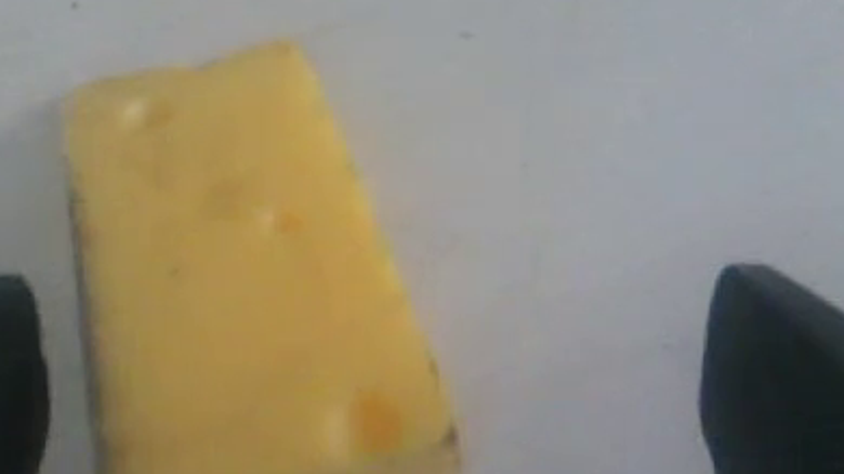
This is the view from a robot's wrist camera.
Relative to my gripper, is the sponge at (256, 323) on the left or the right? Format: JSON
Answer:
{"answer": "left"}
